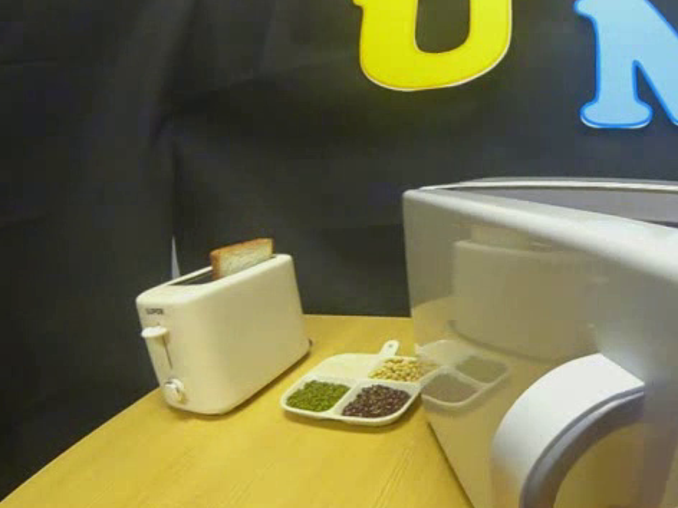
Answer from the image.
Question: Given the curved door handle seen at (549, 461) and the spot at pixel (351, 383), return the one farther from the camera.
Answer: The spot at pixel (351, 383)

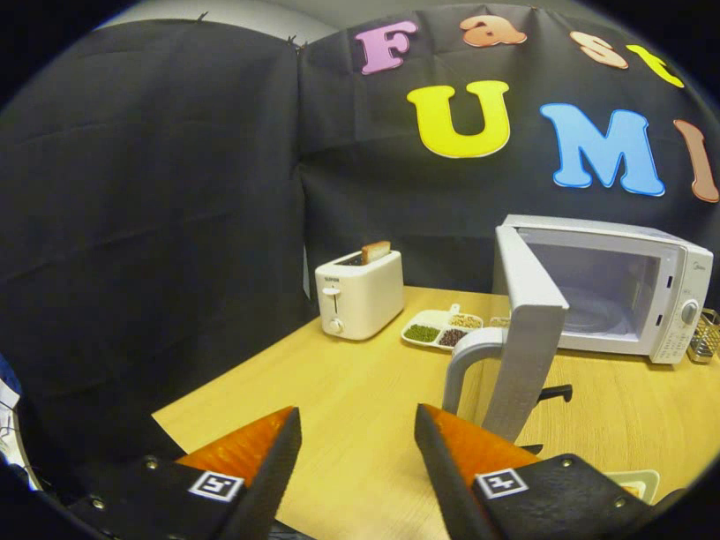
Question: Given the pale curved handle seen at (465, 361) and the spot at pixel (137, 311), return the one farther from the camera.
Answer: The spot at pixel (137, 311)

